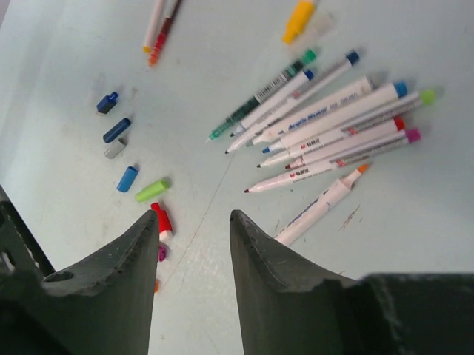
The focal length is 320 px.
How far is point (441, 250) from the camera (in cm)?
19.9
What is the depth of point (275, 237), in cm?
25.7
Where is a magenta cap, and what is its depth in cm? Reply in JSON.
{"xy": [413, 136], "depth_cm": 20.9}
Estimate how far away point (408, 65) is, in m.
0.224
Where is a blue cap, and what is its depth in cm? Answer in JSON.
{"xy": [130, 174], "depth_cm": 36.6}
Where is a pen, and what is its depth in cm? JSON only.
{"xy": [289, 72], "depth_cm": 26.8}
